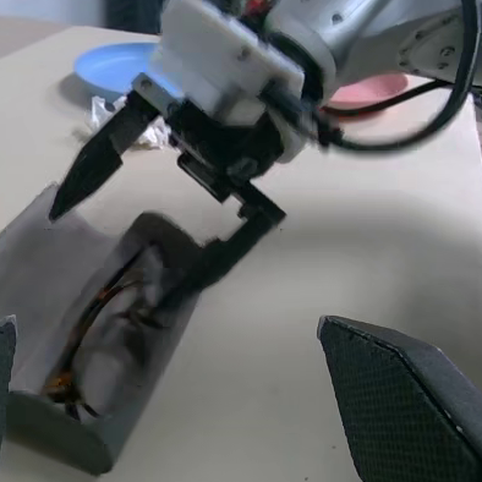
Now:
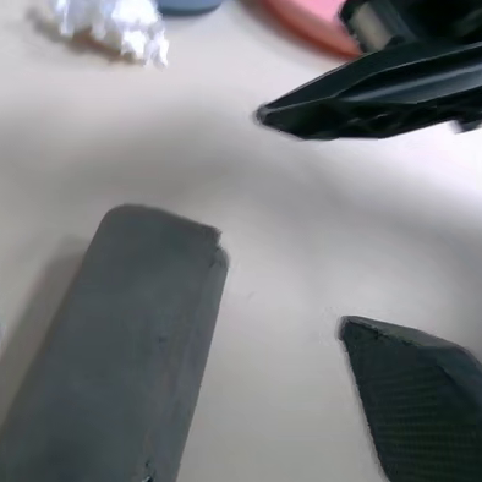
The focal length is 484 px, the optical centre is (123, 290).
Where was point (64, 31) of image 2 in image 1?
hidden
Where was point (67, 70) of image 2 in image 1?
hidden
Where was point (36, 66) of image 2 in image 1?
hidden
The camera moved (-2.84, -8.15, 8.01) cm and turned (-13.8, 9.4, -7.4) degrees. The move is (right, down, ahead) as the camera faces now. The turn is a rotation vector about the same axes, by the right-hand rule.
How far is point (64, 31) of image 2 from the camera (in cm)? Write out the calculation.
In image 1: hidden, so can't triangulate
Estimated depth ≈ 32.0 cm
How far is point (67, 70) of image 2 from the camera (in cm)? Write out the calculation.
In image 1: hidden, so can't triangulate
Estimated depth ≈ 30.9 cm
